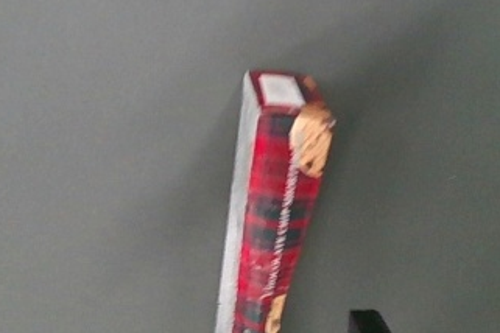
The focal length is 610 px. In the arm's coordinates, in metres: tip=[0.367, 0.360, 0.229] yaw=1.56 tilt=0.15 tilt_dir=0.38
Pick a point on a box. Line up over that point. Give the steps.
Box: pixel (273, 254)
Spot straight below the gripper: (168, 94)
Error right in the picture ≈ 0.054 m
Error up in the picture ≈ -0.068 m
Picture right, in the arm's axes = (cos(yaw), sin(yaw)) = (cos(1.56), sin(1.56)) = (0.011, 1.000)
Picture up, in the arm's axes = (-sin(yaw), cos(yaw)) = (-1.000, 0.011)
Move = error right · picture right + error up · picture up = 0.054 · (0.011, 1.000) + (-0.068) · (-1.000, 0.011) = (0.069, 0.053) m
New position = tip + move = (0.367, 0.360) + (0.069, 0.053) = (0.436, 0.413) m
Length of the move = √(0.069² + 0.053²) = 0.087 m
Lined up to begin with (within 0.02 m)? 0.087 ≥ 0.02, so no
